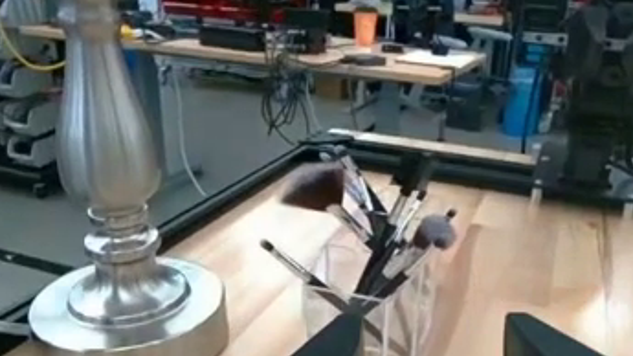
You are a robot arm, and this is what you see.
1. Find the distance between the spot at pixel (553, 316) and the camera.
17.8 inches
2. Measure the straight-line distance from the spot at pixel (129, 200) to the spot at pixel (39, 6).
102.5 inches
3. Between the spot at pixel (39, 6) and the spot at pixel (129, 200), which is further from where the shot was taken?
The spot at pixel (39, 6)
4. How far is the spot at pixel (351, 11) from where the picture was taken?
94.7 inches
